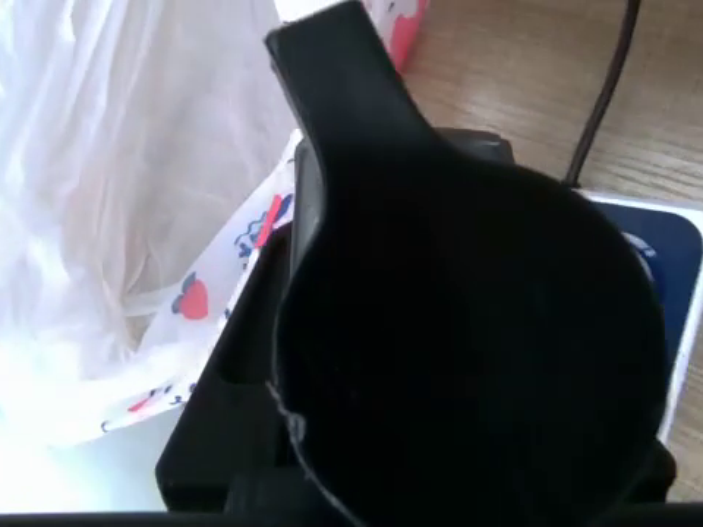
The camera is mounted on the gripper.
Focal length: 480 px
In this image, the depth of the spot at (520, 34) is roughly 24 cm.
The spot at (645, 116) appears at a camera distance of 21 cm.
Seen from the camera, the spot at (155, 208) lies at a depth of 32 cm.
Relative to the camera, the spot at (248, 81) sits at a depth of 31 cm.
As the crow flies, the spot at (248, 81) to the spot at (56, 359) is 20 cm.
The distance from the camera to the spot at (56, 359) is 27 cm.
The camera is separated from the spot at (71, 258) by 27 cm.
In this image, the depth of the spot at (472, 46) is roughly 25 cm.
